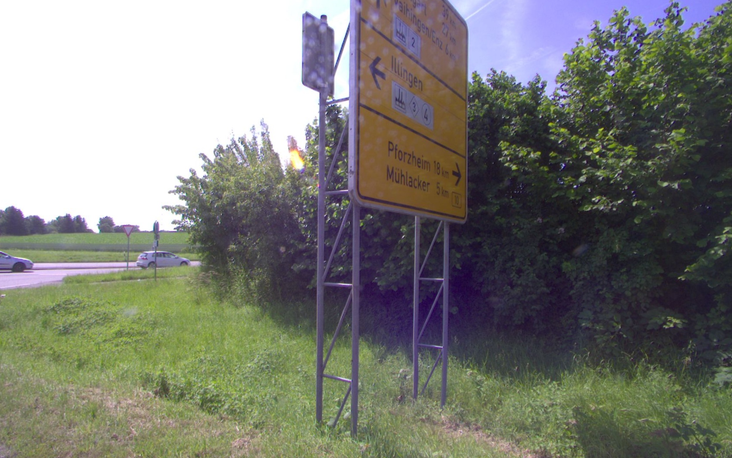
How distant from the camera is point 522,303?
697 cm

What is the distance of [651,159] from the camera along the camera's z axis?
6.88 metres

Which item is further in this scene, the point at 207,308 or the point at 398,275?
the point at 207,308

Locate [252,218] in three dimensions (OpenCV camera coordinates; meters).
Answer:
(-3.09, -0.26, 11.46)

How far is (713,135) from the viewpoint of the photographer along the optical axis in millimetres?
5651

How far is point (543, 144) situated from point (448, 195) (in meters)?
3.48

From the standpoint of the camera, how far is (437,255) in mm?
7601

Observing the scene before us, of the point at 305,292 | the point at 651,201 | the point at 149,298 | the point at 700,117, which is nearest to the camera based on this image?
the point at 700,117

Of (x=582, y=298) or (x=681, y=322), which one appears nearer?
(x=681, y=322)

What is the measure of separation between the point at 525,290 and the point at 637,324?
157cm

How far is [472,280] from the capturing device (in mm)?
8628

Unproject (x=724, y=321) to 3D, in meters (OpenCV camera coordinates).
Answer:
(4.65, 1.16, 5.75)

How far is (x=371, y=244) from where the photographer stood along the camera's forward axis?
27.2 ft

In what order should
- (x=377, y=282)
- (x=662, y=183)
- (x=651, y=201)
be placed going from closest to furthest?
(x=662, y=183), (x=651, y=201), (x=377, y=282)

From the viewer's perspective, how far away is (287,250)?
11.9 metres

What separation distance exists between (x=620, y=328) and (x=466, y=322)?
99.2 inches

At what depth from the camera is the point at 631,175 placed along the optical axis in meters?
6.00

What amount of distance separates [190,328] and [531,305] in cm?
667

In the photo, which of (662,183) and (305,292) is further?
(305,292)

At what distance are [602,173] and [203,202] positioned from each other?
11018mm

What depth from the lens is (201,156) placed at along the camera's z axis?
45.0 ft

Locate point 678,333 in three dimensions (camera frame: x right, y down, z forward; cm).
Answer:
(419, 135, 591)

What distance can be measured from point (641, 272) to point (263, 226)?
8858 mm
